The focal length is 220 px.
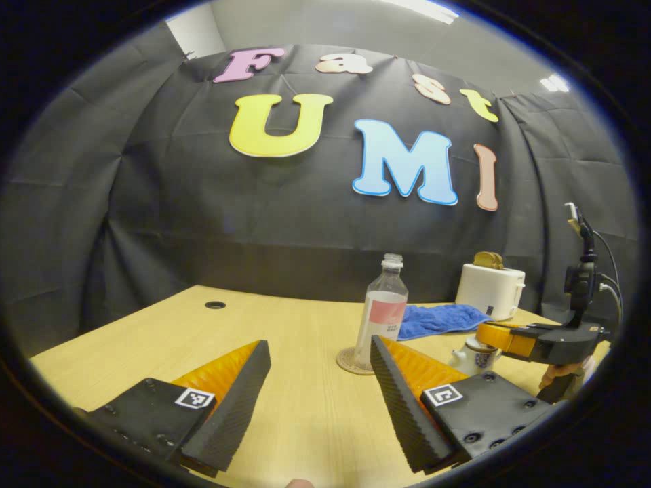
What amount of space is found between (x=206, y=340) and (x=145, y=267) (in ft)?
1.80

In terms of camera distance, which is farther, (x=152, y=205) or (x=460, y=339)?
(x=152, y=205)

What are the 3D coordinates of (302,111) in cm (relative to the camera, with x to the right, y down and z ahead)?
(-7.2, -52.6, 62.3)

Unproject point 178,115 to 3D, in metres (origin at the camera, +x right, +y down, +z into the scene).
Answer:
(-0.600, -0.615, 0.587)

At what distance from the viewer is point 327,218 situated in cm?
64.4

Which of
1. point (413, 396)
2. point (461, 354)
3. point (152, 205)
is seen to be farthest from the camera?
point (152, 205)

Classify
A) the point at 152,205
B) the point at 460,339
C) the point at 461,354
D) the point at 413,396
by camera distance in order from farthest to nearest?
the point at 152,205 > the point at 460,339 > the point at 461,354 > the point at 413,396

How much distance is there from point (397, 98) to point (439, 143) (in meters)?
0.26

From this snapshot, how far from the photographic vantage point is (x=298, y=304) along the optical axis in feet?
1.98

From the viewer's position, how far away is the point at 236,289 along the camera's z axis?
25.37 inches

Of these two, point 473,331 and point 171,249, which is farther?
point 171,249

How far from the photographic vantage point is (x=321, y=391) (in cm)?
23.8

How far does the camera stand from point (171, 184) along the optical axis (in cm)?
60.5

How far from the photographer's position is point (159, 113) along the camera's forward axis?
57.5 cm

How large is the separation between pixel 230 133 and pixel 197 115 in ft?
0.71

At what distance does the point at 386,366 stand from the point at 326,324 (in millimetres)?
415

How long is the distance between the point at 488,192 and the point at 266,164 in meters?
0.85

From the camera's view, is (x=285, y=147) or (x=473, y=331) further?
(x=285, y=147)

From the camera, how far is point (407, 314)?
1.642ft

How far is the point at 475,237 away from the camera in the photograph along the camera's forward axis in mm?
675

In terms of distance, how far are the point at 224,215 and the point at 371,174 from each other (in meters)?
0.48

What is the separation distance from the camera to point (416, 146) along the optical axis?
2.126 feet

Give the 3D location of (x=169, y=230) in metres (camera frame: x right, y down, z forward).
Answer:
(-0.540, -0.055, 0.614)
